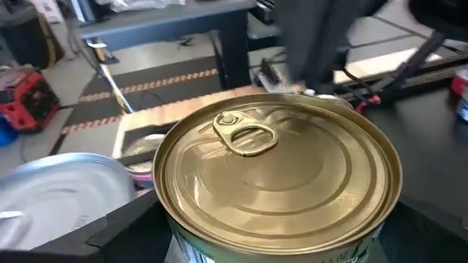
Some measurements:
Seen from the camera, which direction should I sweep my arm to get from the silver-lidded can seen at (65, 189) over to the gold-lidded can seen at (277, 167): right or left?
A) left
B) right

B

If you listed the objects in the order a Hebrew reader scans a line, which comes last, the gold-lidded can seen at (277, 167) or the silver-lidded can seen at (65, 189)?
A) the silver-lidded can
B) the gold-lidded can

A

